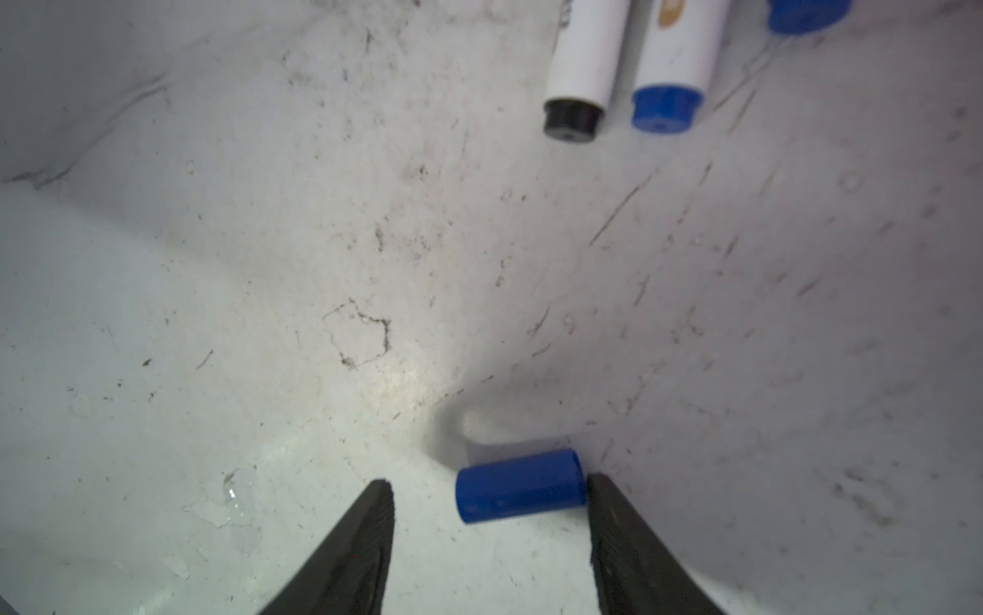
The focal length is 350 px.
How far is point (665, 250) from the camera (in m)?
0.082
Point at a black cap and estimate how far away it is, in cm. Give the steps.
Pixel: (571, 116)
Edges: (545, 118), (598, 123)
Apparent size = √((598 − 545)² + (123 − 118)²) = 53 px
Real size ≈ 1.1 cm
Depth = focal length × real size ÷ apparent size = 350 × 1.1 ÷ 53 = 7.3 cm
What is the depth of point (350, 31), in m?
0.096
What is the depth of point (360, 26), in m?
0.095
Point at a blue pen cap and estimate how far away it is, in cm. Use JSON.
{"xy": [786, 22], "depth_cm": 6.5}
